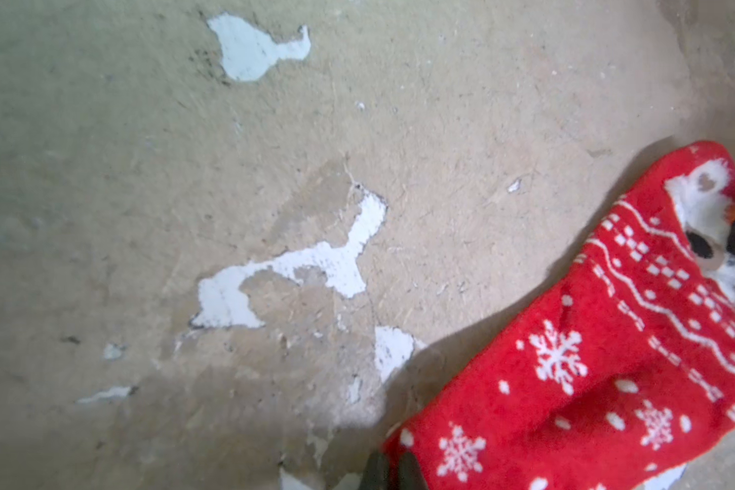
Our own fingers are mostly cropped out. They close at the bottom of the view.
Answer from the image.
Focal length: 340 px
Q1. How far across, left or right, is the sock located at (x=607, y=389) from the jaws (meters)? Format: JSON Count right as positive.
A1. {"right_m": 0.072}

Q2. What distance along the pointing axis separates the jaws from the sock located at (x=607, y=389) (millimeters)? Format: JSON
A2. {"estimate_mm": 25}

